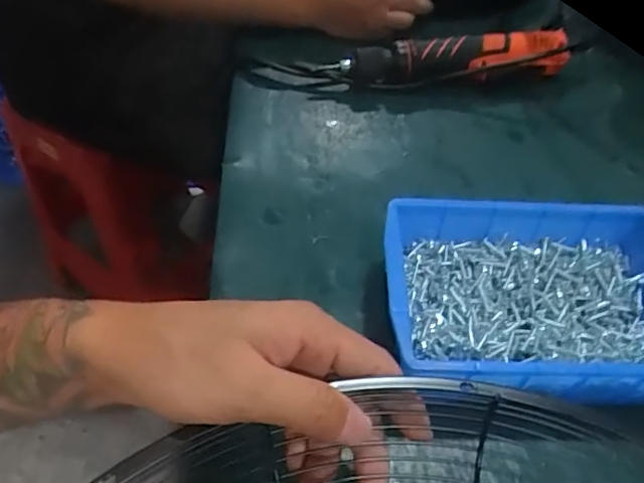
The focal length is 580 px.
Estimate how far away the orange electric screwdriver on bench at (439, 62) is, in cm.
57.9
